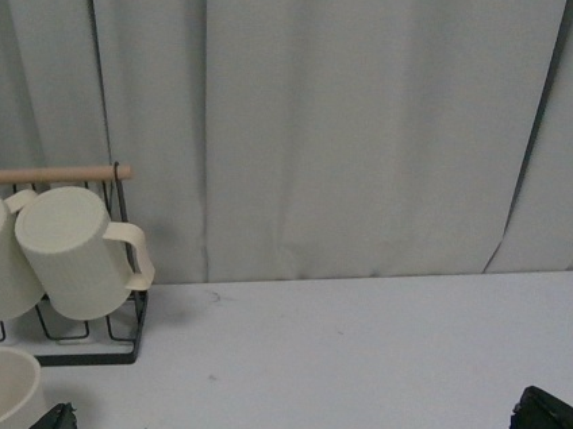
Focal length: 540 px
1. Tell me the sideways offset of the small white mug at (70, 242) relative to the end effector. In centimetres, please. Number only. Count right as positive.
-13.4
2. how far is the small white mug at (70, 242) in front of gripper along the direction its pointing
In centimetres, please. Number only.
30.8
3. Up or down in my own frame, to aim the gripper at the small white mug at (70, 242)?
down
